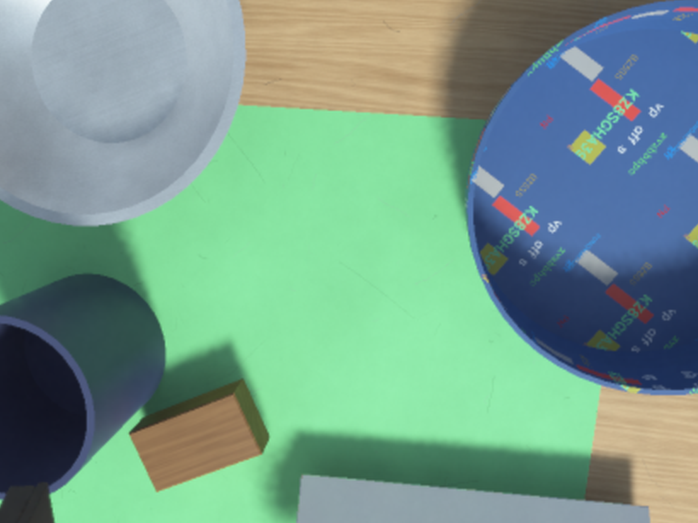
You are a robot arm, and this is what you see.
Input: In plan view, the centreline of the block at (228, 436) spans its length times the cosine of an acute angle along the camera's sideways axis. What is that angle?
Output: 23 deg.
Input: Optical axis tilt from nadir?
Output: 11 deg.
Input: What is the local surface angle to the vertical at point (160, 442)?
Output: 90 deg.
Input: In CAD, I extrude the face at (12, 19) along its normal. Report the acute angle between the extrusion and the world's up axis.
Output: 46 deg.
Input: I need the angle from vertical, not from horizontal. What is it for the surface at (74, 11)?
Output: 90 deg.
